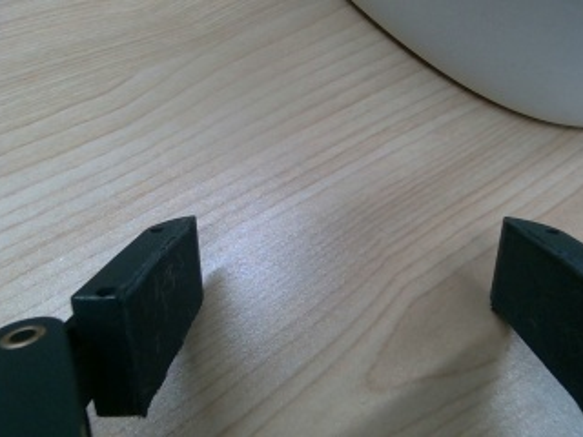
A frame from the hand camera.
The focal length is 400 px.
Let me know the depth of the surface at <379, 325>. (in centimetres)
9.7 centimetres.
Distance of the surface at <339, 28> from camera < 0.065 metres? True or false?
False.
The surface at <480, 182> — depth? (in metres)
0.116 metres.
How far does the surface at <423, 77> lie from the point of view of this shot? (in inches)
5.4 inches.
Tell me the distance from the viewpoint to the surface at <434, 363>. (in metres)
0.092 metres.
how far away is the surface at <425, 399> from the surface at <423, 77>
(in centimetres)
10.6 centimetres.
